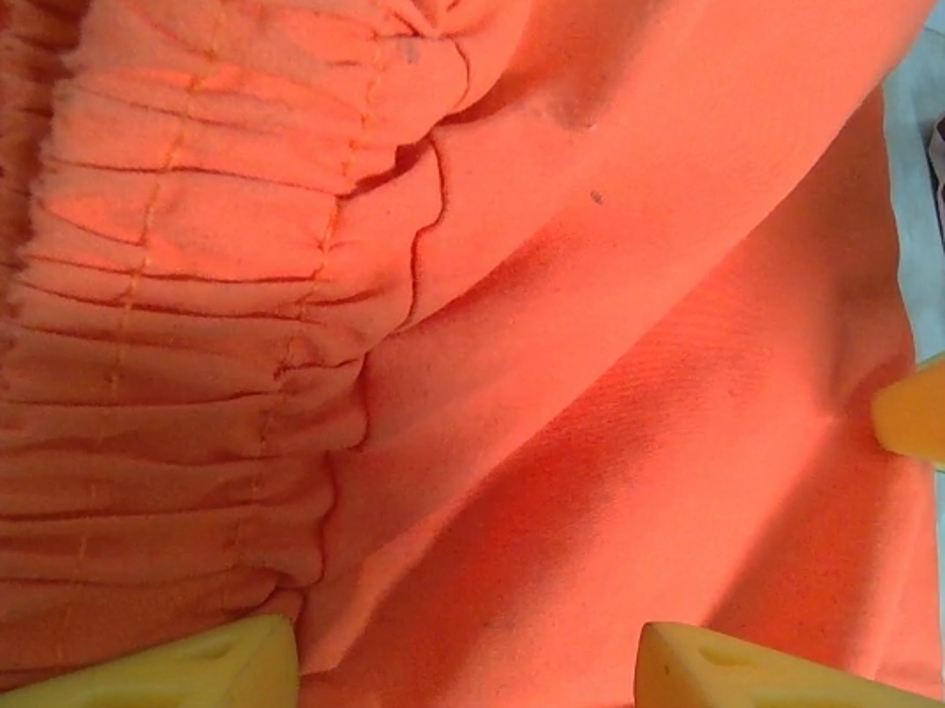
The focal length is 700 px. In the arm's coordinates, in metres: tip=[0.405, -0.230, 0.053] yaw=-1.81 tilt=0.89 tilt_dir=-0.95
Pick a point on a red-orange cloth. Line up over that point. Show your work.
Red-orange cloth: pixel (439, 324)
Where the gripper would land: (404, 638)
Offset right in the picture ~ -0.004 m
Offset up in the picture ~ 0.045 m
Picture right, in the arm's axes = (cos(yaw), sin(yaw)) = (cos(-1.81), sin(-1.81)) = (-0.237, -0.972)
Picture up, in the arm's axes = (-sin(yaw), cos(yaw)) = (0.972, -0.237)
Move = offset right * picture right + offset up * picture up = -0.004 * (-0.237, -0.972) + 0.045 * (0.972, -0.237) = (0.045, -0.007) m
New position = tip + move = (0.405, -0.230) + (0.045, -0.007) = (0.450, -0.237) m
Length of the move = sqrt(0.045**2 + (-0.007)**2) = 0.046 m
Lined up before the move (within 0.02 m)? 0.046 >= 0.02, so no
